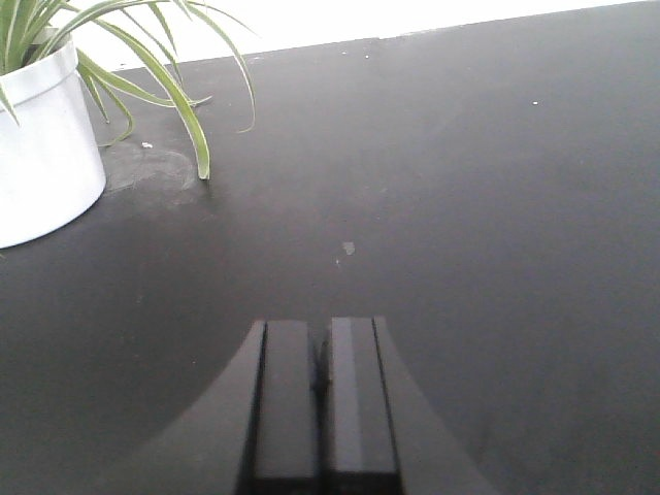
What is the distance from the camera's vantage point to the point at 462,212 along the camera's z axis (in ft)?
1.205

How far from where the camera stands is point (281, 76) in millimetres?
656

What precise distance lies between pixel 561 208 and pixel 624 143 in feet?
0.362

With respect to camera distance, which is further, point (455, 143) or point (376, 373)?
point (455, 143)

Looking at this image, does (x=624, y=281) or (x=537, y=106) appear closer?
(x=624, y=281)

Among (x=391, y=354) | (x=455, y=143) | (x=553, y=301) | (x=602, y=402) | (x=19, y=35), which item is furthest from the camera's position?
(x=455, y=143)

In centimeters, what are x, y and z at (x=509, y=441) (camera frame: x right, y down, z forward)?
(8.5, 9.7, 22.9)

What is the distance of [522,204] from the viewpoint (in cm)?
36.6

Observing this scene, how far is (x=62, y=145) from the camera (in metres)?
0.401

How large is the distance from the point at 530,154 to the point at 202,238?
10.81 inches

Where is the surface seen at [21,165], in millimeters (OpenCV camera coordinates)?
(-225, -46, 381)

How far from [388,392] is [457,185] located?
32.7cm

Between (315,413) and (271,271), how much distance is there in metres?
0.258

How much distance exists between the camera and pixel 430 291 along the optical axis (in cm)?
30.9

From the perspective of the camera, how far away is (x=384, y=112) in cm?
52.5

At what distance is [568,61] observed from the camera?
570 millimetres

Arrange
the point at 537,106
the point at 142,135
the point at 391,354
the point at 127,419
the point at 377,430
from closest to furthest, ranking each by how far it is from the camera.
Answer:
the point at 377,430 → the point at 391,354 → the point at 127,419 → the point at 537,106 → the point at 142,135

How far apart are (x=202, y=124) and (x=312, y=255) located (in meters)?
0.280

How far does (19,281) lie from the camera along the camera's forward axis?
373 millimetres

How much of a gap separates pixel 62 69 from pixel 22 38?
0.141 ft

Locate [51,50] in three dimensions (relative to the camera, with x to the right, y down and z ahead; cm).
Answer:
(-20.6, -13.5, 38.7)

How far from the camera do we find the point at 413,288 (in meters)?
0.313
